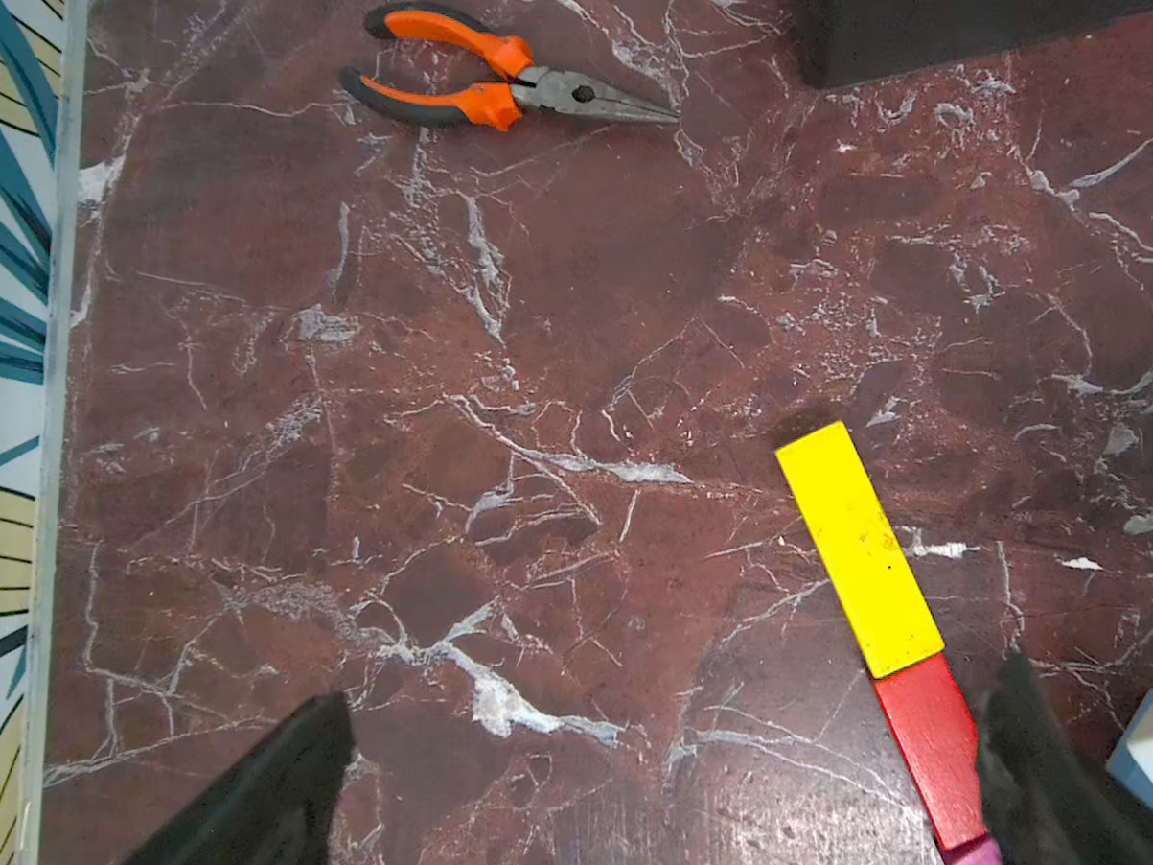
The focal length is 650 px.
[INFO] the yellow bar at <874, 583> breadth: 1.1 inches.
